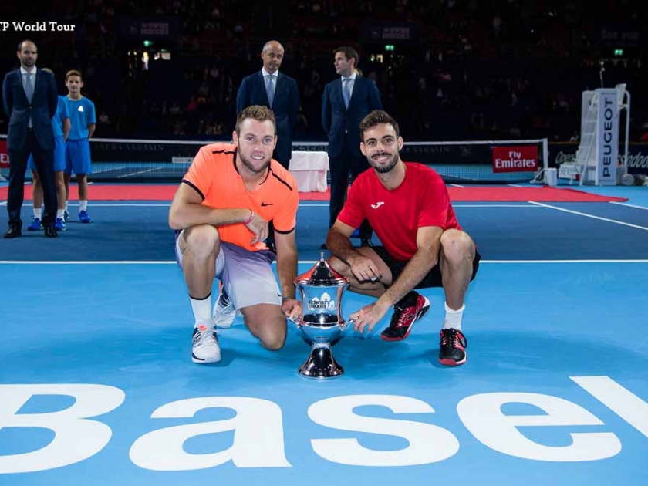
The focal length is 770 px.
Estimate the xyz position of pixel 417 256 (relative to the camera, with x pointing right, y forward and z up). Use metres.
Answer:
(0.51, 4.18, -0.07)

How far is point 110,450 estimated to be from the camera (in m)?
2.89

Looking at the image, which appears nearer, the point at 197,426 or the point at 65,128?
the point at 197,426

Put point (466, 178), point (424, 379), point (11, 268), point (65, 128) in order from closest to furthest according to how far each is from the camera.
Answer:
point (424, 379) → point (11, 268) → point (65, 128) → point (466, 178)

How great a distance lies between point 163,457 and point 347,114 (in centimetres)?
590

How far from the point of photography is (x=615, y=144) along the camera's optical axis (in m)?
17.4

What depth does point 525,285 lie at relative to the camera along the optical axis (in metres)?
6.22

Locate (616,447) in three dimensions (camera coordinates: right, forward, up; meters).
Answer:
(1.13, 2.97, -0.79)

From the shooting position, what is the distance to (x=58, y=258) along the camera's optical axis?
737 centimetres

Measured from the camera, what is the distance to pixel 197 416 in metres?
3.26

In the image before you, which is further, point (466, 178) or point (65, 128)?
point (466, 178)

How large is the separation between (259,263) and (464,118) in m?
26.4

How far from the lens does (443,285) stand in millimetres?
4336

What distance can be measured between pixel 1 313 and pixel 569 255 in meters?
5.30

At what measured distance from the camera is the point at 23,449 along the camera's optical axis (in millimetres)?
2899

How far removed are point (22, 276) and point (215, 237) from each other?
9.69 feet

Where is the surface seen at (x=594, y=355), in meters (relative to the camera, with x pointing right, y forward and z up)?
(1.49, 4.26, -0.62)

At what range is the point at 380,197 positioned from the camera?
4.56 meters

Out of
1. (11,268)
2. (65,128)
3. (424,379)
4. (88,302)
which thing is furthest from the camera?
(65,128)

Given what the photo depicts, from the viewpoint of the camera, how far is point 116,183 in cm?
1756

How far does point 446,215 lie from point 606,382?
1236mm

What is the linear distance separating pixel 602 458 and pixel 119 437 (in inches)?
73.0

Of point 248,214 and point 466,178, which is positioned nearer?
point 248,214
